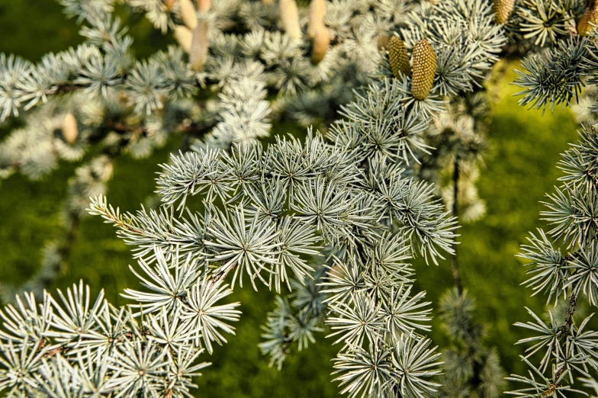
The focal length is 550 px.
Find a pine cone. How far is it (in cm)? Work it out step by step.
Position in the image: (422, 69)
Opposite edges: (421, 99), (425, 39)
Size in the image = √((425 - 421)² + (99 - 39)²) = 60 px
Actual size ≈ 3.8 cm
Distance from the camera = focal length × actual size / size in the image = 550 × 3.8 / 60 = 34.8 cm
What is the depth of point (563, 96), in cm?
34.8
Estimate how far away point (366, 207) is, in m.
0.320
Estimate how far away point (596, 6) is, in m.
0.348
